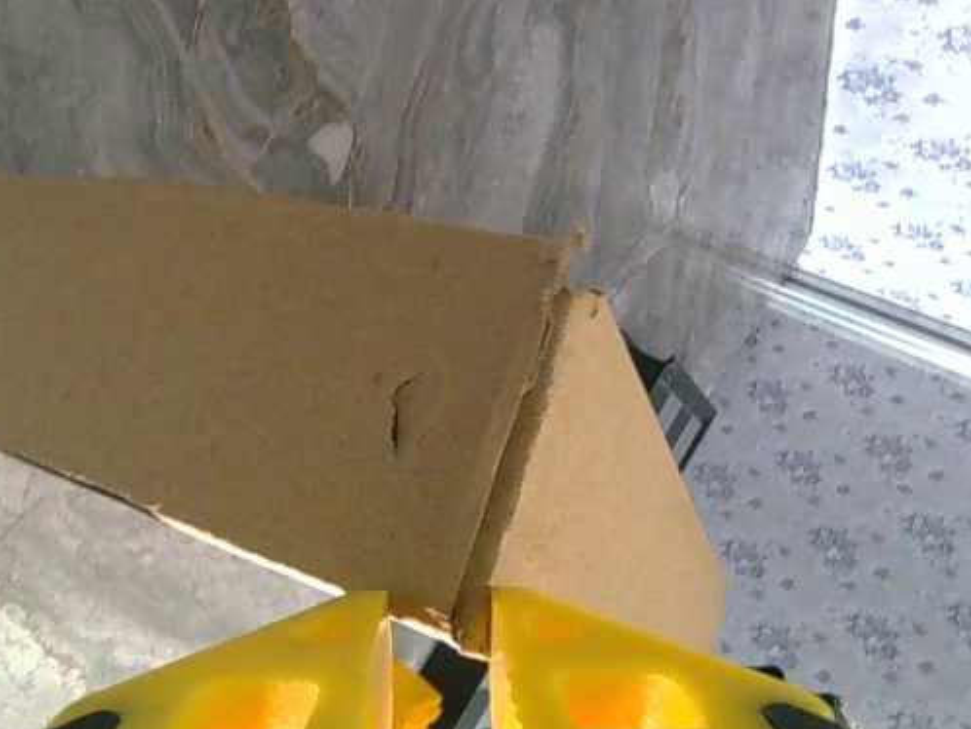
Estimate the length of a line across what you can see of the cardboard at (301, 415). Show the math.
True size ≈ 5.0 cm
Endpoints: (245, 552), (385, 215)
Apparent size = √((385 − 245)² + (552 − 215)²) = 365 px
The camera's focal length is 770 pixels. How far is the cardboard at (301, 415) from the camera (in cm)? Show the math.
Depth = focal length × true size / apparent size = 770 × 5.0 / 365 = 10.5 cm
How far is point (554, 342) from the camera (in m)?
0.096
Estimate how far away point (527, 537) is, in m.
0.098
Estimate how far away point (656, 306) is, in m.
0.560
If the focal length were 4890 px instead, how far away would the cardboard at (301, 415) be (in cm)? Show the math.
Depth = focal length × true size / apparent size = 4890 × 5.0 / 365 = 67.0 cm
